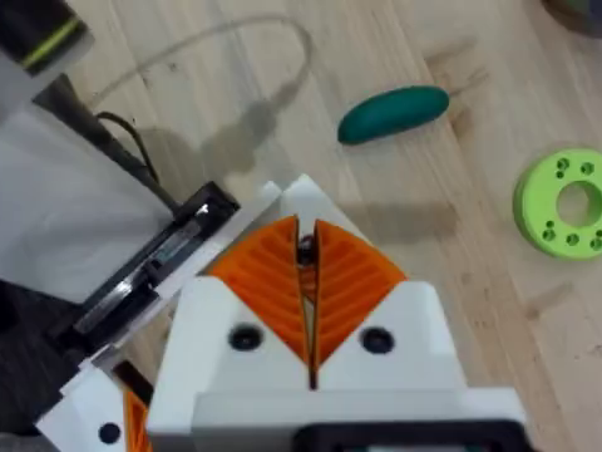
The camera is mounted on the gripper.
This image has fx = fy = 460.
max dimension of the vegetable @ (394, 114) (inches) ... 3.6
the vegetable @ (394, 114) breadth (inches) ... 1.3
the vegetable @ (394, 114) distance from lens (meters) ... 0.355
